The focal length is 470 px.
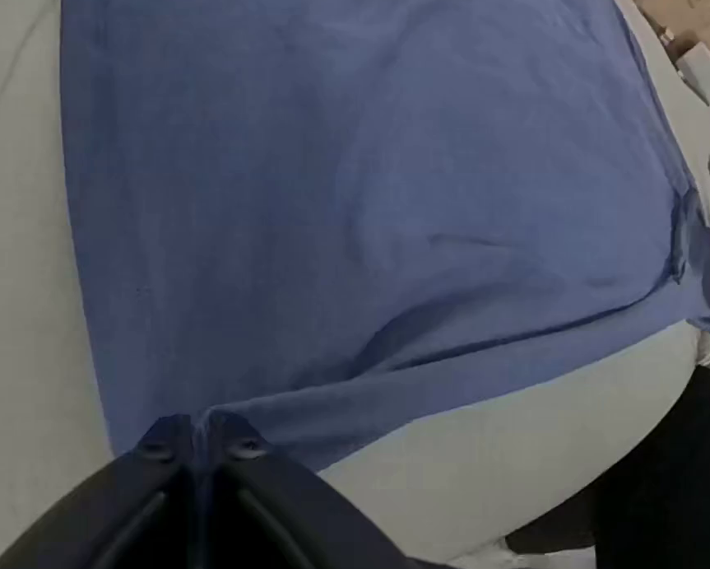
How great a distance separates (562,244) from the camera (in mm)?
286

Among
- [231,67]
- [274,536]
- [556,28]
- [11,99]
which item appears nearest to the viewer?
[274,536]

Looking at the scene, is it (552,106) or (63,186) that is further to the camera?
(552,106)

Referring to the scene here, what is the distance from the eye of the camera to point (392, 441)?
19.5cm

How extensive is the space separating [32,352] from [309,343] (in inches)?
3.95

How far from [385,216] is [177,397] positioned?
0.383 feet

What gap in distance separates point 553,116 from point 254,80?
9.45 inches

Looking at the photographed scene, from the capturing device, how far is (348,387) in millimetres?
181

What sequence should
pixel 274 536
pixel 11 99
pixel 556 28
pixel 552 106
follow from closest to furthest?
pixel 274 536 → pixel 11 99 → pixel 552 106 → pixel 556 28

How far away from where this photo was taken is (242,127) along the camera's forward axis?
0.592 ft

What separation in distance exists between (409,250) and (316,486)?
0.142 meters

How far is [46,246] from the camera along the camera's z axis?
133mm

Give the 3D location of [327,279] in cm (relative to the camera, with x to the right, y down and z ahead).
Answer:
(-1.1, -0.2, 18.8)

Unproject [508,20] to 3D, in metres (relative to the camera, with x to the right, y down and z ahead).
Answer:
(0.142, -0.205, 0.343)

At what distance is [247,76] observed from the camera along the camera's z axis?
7.38 inches

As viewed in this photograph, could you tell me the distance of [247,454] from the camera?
90mm

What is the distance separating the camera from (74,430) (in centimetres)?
12.8

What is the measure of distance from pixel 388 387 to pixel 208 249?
0.091 m

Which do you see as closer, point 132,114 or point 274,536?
point 274,536

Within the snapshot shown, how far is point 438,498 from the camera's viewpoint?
0.202 meters

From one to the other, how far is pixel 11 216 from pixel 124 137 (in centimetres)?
5.3

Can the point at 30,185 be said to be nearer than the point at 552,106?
Yes

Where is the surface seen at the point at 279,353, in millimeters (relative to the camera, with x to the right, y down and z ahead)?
(-27, 26, 172)
